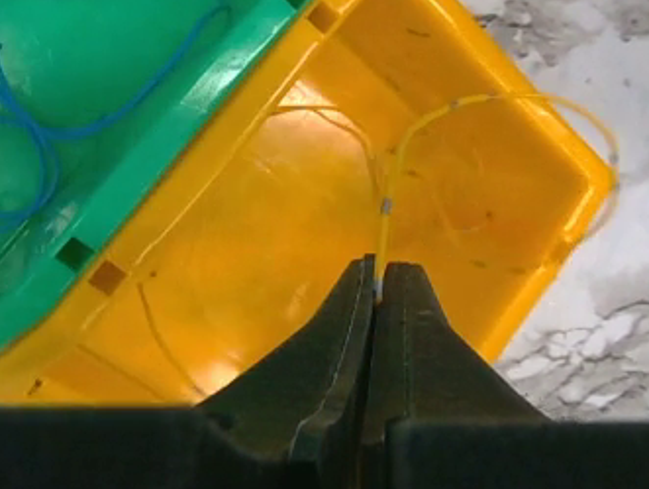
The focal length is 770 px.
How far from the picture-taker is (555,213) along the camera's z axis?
254 mm

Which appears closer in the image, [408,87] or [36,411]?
[36,411]

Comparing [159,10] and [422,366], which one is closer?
[422,366]

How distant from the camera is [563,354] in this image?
1.164 ft

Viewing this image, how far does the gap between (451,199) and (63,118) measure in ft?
0.467

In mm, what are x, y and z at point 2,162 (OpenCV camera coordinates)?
(-103, -27, 260)

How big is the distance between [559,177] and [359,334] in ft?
0.554

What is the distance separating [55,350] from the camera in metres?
0.209

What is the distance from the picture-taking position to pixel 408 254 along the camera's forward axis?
30.4 cm

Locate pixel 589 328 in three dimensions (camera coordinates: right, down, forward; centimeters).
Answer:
(12.6, 4.0, 35.8)

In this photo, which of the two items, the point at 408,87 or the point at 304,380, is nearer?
the point at 304,380

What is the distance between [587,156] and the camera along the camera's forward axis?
24.7cm

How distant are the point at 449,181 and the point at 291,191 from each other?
0.206 feet

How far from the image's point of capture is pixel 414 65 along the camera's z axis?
26.2cm

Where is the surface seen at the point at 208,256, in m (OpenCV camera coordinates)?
(-0.041, 0.004, 0.287)

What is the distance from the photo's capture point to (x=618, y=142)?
13.77 inches

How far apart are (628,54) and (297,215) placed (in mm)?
180

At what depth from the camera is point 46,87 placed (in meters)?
0.260

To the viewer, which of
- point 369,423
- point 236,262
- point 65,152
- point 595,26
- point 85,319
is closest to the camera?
point 369,423

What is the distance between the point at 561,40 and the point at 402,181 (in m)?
0.102

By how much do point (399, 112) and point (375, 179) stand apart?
0.028m

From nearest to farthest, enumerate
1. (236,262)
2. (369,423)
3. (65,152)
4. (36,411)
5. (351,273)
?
(36,411), (369,423), (351,273), (65,152), (236,262)

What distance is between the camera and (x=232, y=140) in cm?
20.6
